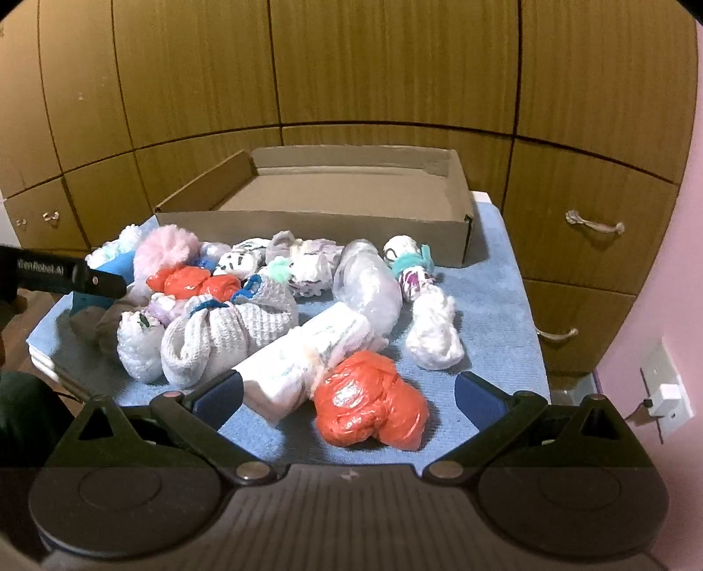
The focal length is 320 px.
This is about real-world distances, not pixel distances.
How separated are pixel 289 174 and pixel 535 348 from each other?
0.396 metres

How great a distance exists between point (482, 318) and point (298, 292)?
0.129 meters

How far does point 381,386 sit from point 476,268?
0.526 feet

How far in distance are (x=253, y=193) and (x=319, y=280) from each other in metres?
0.256

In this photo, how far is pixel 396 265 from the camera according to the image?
0.222 metres

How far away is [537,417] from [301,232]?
21.6cm

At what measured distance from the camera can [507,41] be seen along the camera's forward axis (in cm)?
27.3

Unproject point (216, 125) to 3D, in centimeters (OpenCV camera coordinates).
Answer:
(-20.0, -25.8, 43.1)

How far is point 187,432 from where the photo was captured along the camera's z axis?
0.209 feet

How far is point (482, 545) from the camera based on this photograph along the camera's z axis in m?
0.032

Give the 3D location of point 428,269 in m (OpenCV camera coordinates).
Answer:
(0.060, -0.013, 0.218)

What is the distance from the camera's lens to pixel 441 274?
24.7cm

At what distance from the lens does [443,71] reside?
12.78 inches

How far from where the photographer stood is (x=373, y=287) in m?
0.187

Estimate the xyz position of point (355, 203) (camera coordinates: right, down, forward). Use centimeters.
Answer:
(1.5, -9.9, 36.4)

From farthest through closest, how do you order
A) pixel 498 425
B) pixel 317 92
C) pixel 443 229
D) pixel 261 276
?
pixel 317 92 > pixel 443 229 > pixel 261 276 > pixel 498 425

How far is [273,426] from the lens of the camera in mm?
153

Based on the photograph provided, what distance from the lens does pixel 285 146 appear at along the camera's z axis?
43.4 cm

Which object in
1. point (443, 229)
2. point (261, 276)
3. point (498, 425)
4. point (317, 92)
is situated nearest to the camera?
point (498, 425)

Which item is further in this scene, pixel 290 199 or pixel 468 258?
pixel 290 199

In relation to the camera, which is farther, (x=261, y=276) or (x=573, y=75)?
(x=573, y=75)

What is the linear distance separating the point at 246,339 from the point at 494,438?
0.133 m

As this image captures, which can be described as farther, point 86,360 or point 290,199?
point 290,199
